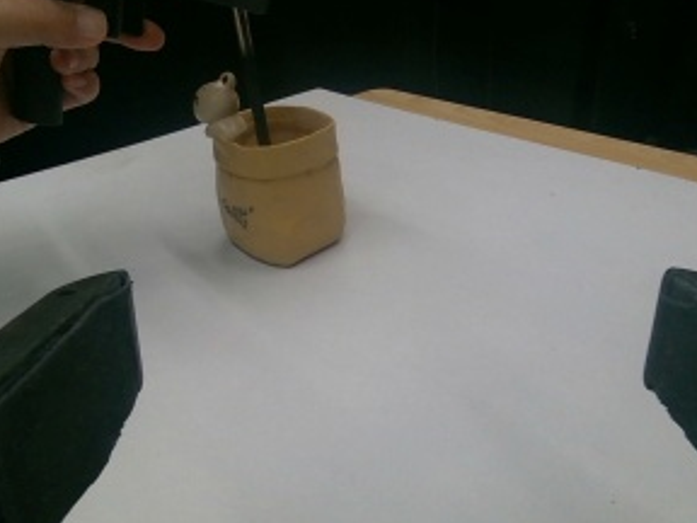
Looking at this photo, what's the depth of point column 206, row 144 in mm? Reply in plain English. Point column 206, row 144 is at a depth of 520mm.
What's the camera's distance to point column 10, row 253 in mm? Reply in plain English. The distance from the camera to point column 10, row 253 is 360mm.
What distance separates point column 30, row 429 from the camera in mm? Reply in plain English. The distance from the camera to point column 30, row 429 is 62mm.
What distance separates point column 294, row 453 from the camera in mm? Reply in plain English. The camera depth at point column 294, row 453 is 208mm.
